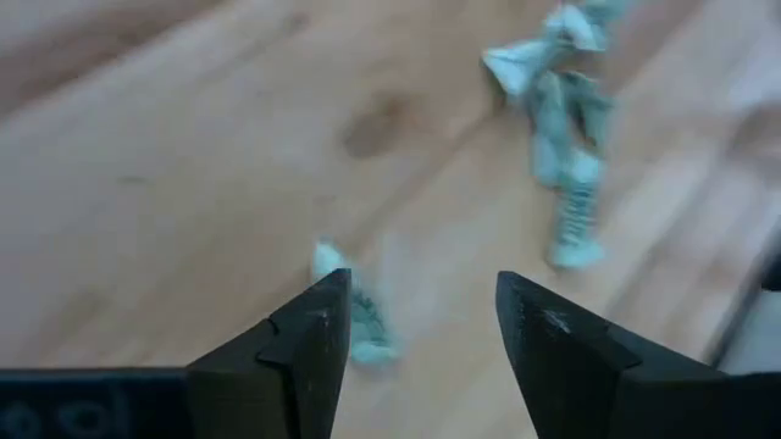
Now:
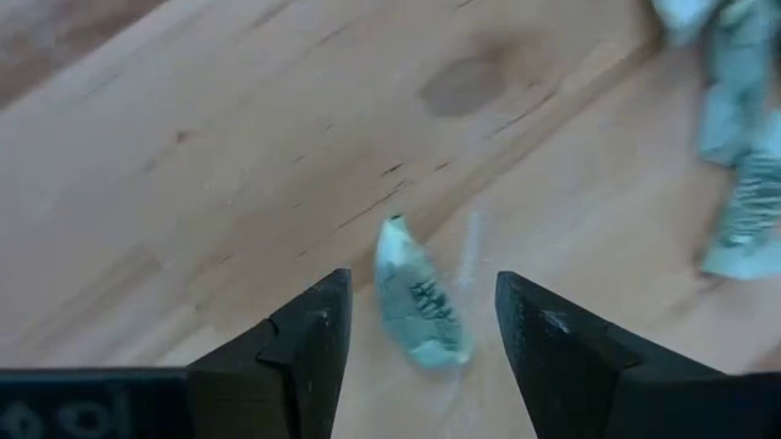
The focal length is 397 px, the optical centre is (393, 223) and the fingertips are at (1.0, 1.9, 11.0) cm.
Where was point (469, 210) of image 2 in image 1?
[382, 230]
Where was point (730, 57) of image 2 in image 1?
[545, 115]
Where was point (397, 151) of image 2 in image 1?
[323, 187]
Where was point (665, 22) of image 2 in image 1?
[504, 90]
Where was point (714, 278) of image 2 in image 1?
[557, 268]
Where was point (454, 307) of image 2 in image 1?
[378, 311]
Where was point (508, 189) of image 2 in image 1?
[410, 212]
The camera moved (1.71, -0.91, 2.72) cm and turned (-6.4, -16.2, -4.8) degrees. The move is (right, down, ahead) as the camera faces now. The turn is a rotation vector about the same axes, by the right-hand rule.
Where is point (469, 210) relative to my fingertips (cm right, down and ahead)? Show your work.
Match in image 1: (382, 230)
Lens distortion: small
With the camera's turn undone = (382, 230) rotated by (6.4, 16.2, 4.8) degrees = (498, 189)
Parallax in x = 498 - 469 = 29 px
Pixels from centre = 498 - 393 = 105 px
Depth = (focal length * move right - pixels from centre * move ahead) / parallax = (397 * 1.71 - 105 * 2.72) / 29 = (678.87 - 285.6) / 29 = 393.27 / 29 = 13.6 cm
Right of the camera = (x - centre x) * depth / focal length = (469 - 393) * 13.6 / 397 = 2.6 cm
Down from the camera = (y - centre y) * depth / focal length = (210 - 223) * 13.6 / 397 = -0.4 cm
Offset = (right, down, depth) - fingertips = (2.6, -0.4, 13.6) - (1.0, 1.9, 11.0) = (1.6, -2.3, 2.6) cm
Would the fingertips close on that exact spot? no
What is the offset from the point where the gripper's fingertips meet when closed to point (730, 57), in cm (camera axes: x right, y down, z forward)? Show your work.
Match in image 1: (545, 115)
Lens distortion: small, but the point shifts too little to triangulate reliably
Depth by eye: about 13.4 cm
Right of the camera: about 11.5 cm
Down from the camera: about -5.7 cm
Offset = (right, down, depth) - fingertips = (11.5, -5.7, 13.4) - (1.0, 1.9, 11.0) = (10.5, -7.6, 2.4) cm
Would the fingertips close on that exact spot? no
